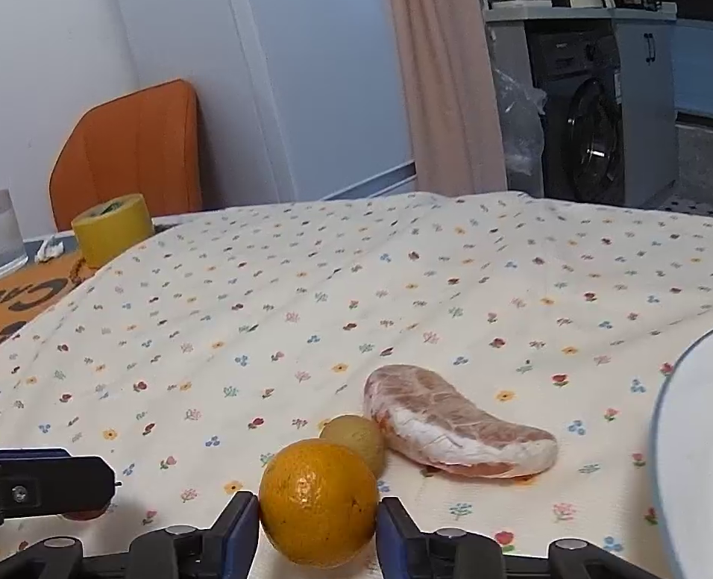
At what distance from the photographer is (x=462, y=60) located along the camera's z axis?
45.60 inches

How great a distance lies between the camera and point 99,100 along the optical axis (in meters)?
1.23

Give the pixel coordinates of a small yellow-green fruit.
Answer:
[356,438]

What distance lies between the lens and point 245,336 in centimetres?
30.8

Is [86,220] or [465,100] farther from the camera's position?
[465,100]

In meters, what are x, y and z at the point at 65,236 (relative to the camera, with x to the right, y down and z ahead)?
(-0.363, -0.077, 0.634)

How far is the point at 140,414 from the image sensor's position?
26.8 cm

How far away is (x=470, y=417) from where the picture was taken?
0.674ft

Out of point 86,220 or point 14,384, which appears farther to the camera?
point 86,220

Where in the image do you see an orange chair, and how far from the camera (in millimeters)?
[129,143], 1118 millimeters

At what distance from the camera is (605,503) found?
0.17 meters

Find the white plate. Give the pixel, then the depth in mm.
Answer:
(670, 419), 154 mm

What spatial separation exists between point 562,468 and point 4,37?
140.2 centimetres

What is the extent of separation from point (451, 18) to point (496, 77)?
0.818 feet

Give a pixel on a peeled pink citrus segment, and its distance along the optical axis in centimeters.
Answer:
(457, 427), 19.7 centimeters

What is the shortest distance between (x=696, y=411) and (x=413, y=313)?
175 mm

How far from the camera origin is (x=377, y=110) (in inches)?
43.81

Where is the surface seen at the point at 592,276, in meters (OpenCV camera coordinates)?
(0.144, -0.012, 0.321)

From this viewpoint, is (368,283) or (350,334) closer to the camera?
(350,334)

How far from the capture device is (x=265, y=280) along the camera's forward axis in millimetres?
389

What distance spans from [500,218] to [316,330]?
189 millimetres
